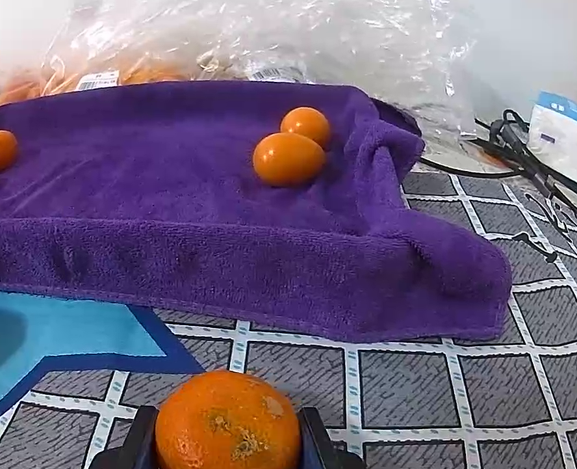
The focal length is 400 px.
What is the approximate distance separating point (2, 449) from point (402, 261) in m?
0.160

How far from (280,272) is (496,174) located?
230 millimetres

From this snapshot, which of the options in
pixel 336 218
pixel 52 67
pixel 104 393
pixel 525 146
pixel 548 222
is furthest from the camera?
pixel 52 67

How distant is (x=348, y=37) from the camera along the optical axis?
35.7 cm

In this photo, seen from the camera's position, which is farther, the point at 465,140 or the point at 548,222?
the point at 465,140

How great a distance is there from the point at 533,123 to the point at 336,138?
212 millimetres

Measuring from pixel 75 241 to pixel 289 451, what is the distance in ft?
0.376

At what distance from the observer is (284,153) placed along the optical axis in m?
0.219

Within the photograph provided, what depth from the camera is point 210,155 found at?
0.856 feet

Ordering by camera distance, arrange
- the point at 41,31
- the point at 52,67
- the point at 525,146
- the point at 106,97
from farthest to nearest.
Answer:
the point at 41,31
the point at 52,67
the point at 525,146
the point at 106,97

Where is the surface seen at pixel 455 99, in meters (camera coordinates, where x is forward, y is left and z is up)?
(0.362, -0.167, 0.139)

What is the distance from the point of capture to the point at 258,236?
142 mm

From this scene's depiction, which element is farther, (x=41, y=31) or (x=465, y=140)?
(x=41, y=31)

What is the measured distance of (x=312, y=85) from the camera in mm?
303

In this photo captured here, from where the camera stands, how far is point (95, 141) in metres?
0.286

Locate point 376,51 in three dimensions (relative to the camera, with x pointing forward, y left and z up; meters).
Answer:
(0.362, -0.091, 0.183)

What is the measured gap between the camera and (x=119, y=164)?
0.252 metres

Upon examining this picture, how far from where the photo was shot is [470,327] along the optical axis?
0.151 metres

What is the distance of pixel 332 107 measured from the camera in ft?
0.976

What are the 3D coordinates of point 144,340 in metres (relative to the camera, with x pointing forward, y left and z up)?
(0.144, 0.056, -0.040)

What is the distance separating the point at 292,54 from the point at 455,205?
206mm

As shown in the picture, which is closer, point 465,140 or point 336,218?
point 336,218

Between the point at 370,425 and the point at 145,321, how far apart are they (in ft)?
0.315
